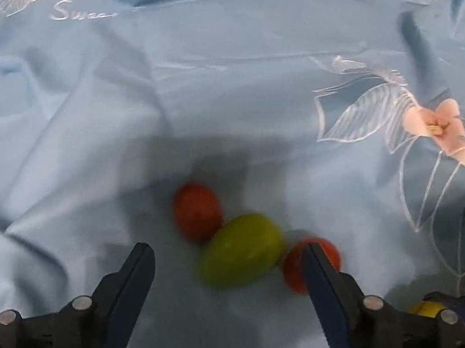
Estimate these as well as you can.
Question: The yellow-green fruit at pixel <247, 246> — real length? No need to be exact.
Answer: 44 millimetres

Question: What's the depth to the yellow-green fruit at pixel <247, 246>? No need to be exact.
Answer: 123 millimetres

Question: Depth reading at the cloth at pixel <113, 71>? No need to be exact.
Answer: 177 millimetres

